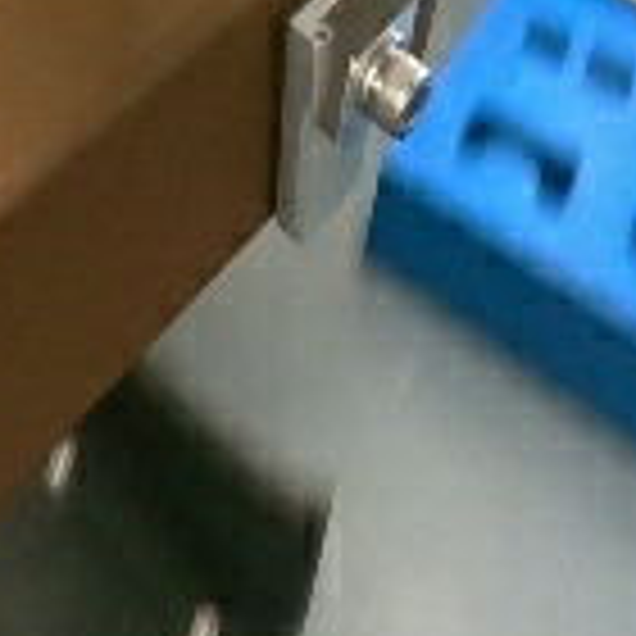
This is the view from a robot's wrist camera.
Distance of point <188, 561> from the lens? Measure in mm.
~260 millimeters

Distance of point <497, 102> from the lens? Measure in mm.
~348 millimeters

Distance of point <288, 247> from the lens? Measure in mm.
~354 millimeters

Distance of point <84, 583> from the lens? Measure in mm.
~250 millimeters

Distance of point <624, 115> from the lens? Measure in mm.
~354 millimeters

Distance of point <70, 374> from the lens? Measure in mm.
~111 millimeters

